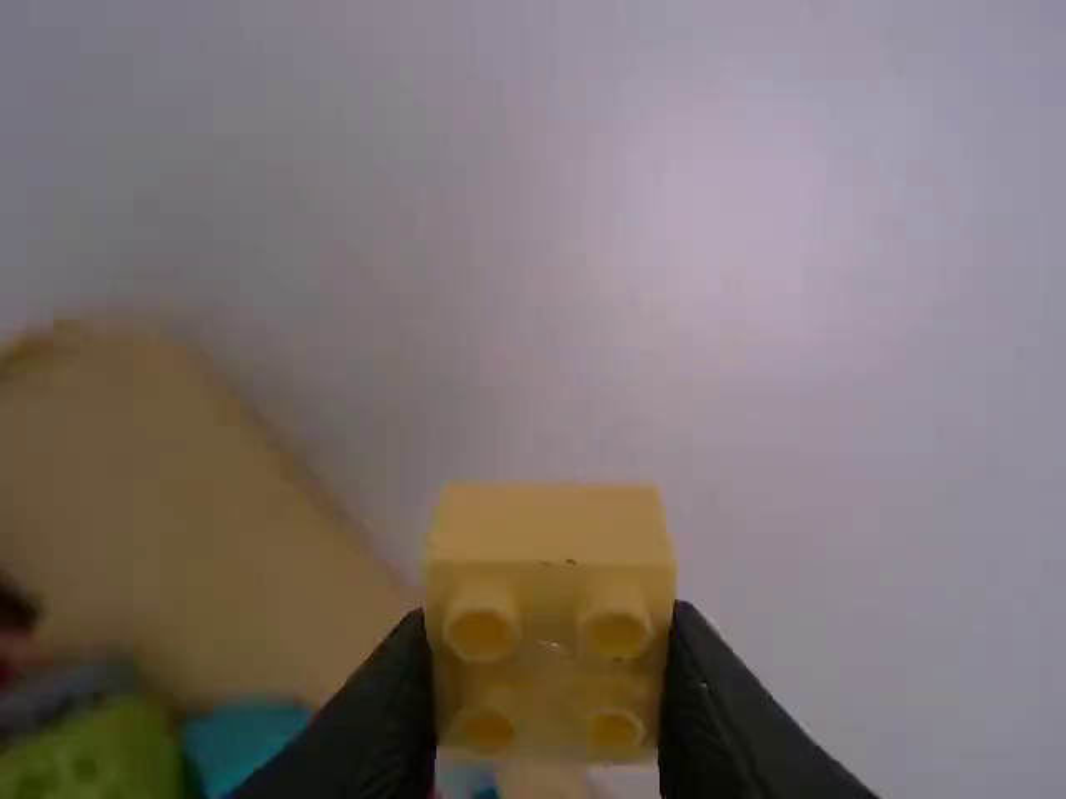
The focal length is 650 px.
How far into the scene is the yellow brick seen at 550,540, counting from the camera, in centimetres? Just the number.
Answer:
8.5
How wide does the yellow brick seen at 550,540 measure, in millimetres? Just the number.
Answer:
31
